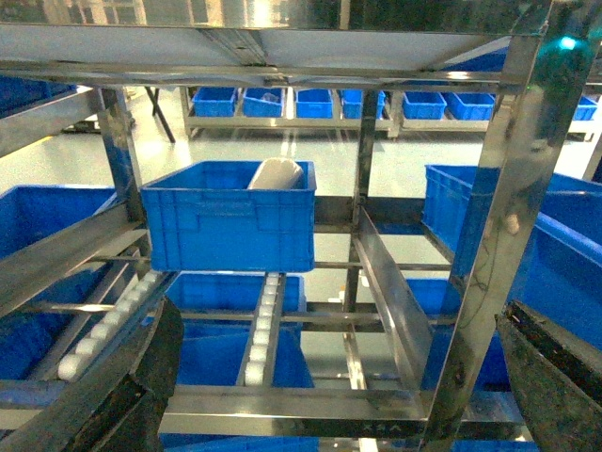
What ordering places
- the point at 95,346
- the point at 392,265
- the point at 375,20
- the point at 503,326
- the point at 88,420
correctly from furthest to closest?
1. the point at 392,265
2. the point at 95,346
3. the point at 375,20
4. the point at 503,326
5. the point at 88,420

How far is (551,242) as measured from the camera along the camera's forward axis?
1.621ft

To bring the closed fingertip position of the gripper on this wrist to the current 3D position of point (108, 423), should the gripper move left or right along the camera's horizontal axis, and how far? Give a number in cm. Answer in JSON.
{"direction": "left", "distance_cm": 4.7}

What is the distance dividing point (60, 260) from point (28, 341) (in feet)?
0.620

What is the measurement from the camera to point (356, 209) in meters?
1.102

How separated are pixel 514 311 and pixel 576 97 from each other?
225 millimetres

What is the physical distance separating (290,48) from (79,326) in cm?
90.0

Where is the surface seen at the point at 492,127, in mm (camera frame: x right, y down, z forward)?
(135, -78, 277)

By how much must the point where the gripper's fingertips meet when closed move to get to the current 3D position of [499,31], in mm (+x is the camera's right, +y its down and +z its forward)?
(105, -144, 125)

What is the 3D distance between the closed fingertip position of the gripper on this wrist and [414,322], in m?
0.480

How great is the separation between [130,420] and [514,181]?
0.920 feet

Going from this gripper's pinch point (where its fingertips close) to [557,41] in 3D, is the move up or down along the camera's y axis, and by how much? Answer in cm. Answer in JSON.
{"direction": "up", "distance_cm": 13.9}

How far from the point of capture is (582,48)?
0.230 m

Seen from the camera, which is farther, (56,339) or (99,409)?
(56,339)

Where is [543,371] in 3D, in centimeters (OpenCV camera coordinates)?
(5.0, 2.9, 8.0)

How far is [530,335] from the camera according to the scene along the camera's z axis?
0.282ft

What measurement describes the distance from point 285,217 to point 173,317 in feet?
1.993

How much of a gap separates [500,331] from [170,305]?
8.9cm

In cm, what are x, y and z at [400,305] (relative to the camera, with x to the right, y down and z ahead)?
(14.8, 11.6, 61.6)

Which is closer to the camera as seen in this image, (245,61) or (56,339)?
(245,61)

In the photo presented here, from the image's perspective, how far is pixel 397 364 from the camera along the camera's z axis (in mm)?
562

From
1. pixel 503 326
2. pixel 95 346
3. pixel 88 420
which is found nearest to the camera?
pixel 88 420

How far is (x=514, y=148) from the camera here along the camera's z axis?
26.2cm

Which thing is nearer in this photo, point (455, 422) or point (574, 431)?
point (574, 431)

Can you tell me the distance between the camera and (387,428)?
1.391 feet

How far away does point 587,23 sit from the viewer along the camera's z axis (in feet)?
0.734

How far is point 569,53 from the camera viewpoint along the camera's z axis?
0.231m
